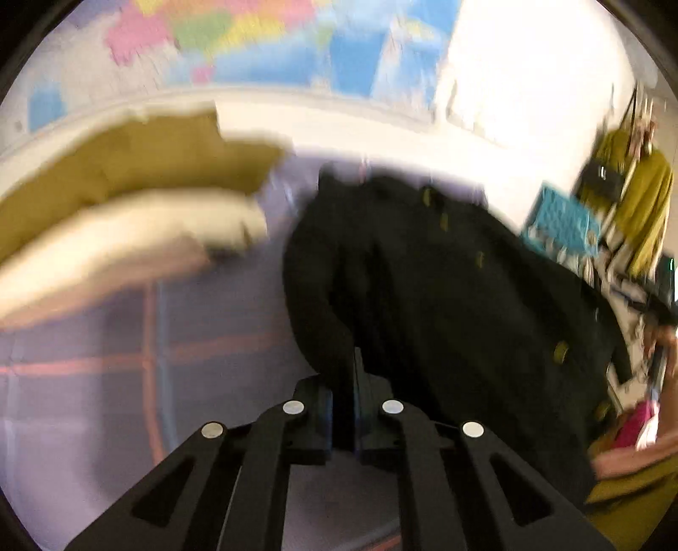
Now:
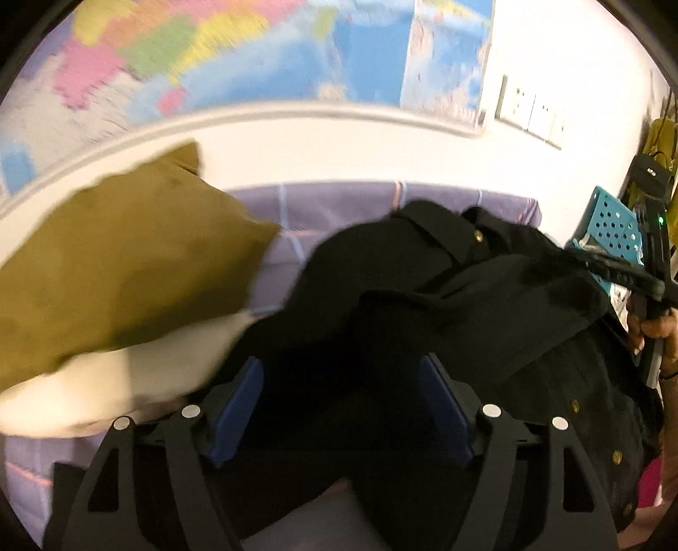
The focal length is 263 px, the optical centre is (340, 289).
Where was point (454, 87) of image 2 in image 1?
[414, 88]
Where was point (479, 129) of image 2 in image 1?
[432, 123]
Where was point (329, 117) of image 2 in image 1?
[317, 102]
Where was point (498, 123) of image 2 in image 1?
[448, 121]
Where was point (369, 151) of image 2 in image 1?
[343, 131]
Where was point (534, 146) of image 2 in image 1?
[480, 140]
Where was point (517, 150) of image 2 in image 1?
[465, 141]
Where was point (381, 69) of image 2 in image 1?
[359, 70]
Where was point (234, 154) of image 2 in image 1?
[242, 120]
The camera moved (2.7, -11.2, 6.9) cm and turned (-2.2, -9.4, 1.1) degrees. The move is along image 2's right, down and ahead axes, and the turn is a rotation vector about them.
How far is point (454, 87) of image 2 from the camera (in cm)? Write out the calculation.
Match in image 1: (414, 88)
Lens distortion: too large to triangulate
Depth by eye ≈ 27.6 cm
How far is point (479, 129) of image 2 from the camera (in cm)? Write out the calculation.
Match in image 1: (432, 123)
Lens distortion: too large to triangulate
Depth by eye ≈ 33.6 cm
